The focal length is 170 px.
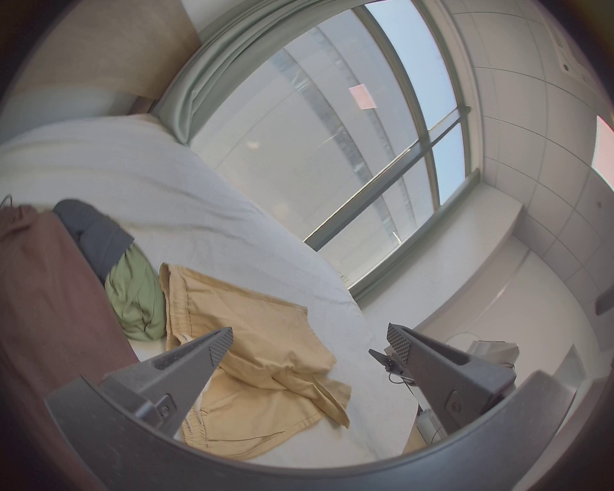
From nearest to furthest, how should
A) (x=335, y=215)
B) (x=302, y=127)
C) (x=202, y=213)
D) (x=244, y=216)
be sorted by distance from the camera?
1. (x=202, y=213)
2. (x=244, y=216)
3. (x=302, y=127)
4. (x=335, y=215)

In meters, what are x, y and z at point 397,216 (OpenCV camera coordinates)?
(1.052, -0.344, 1.760)

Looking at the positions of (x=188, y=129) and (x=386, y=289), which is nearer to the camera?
(x=188, y=129)

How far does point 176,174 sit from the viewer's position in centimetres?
47.6

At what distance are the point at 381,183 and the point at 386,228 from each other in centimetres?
59.3

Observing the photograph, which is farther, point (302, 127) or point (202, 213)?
point (302, 127)

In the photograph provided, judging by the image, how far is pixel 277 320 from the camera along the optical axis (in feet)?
1.433

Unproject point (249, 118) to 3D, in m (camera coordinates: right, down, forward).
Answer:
(-0.373, -0.840, 0.889)

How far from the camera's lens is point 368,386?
0.501 meters

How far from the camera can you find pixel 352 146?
123.2 centimetres

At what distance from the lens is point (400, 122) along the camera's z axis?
1191mm

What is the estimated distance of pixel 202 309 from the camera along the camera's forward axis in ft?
0.701

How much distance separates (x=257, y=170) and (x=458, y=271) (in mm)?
2342

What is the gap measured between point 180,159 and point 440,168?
2459 mm

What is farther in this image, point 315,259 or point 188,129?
point 315,259

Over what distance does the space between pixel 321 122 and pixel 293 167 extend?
1.328 feet

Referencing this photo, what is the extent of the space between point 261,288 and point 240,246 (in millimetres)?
169

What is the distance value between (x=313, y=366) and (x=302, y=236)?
52.05 inches

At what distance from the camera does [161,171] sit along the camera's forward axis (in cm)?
40.7

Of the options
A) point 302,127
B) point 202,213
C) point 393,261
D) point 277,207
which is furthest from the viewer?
point 393,261

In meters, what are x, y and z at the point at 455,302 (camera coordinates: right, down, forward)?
(2.148, 0.817, 1.806)

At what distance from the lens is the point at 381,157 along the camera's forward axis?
1361mm

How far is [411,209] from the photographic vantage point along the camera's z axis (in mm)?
1781
